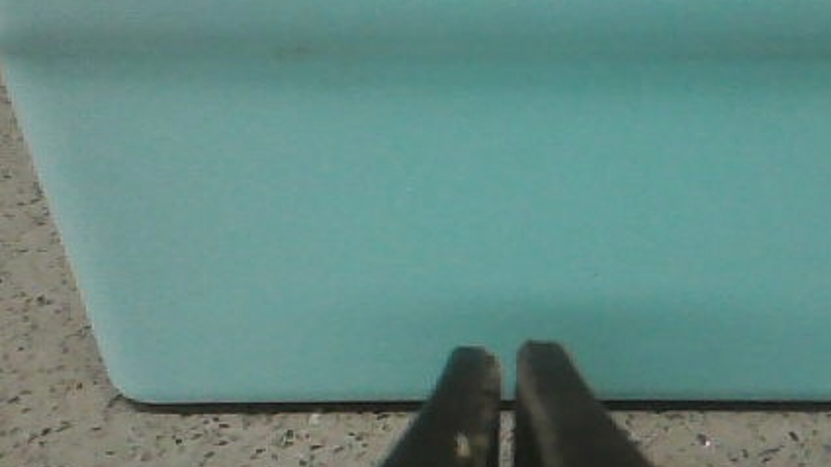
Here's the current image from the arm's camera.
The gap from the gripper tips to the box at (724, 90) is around 3.5 in.
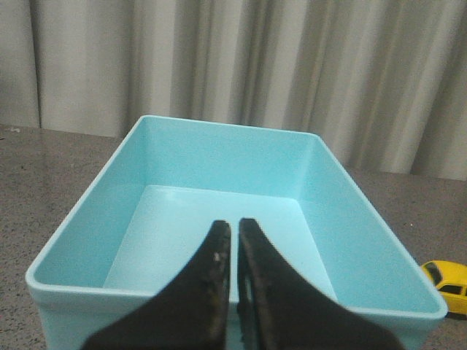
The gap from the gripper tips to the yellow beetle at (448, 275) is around 12.7 in.
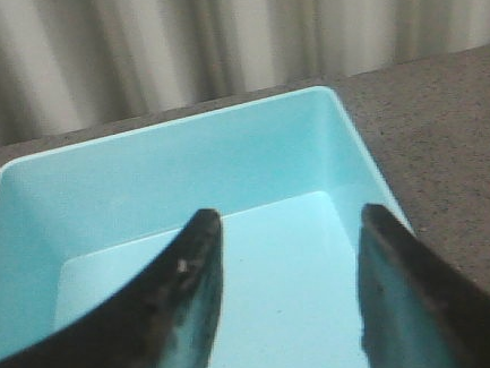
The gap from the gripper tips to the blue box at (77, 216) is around 13.7 in.
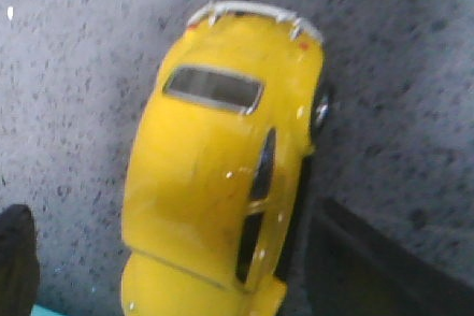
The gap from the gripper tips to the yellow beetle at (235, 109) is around 1.6 in.
